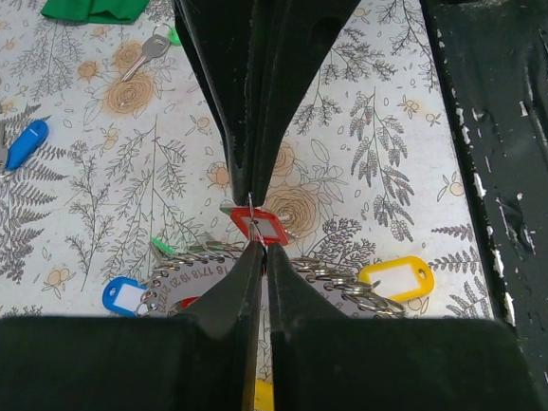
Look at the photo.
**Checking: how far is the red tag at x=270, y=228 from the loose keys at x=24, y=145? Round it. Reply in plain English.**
I get 24 centimeters.

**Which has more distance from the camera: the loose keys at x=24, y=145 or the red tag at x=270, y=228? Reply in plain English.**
The loose keys is further away.

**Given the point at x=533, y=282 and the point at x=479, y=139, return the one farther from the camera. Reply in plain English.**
That would be the point at x=479, y=139.

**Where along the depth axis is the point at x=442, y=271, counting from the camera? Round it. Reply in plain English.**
About 20 centimeters from the camera.

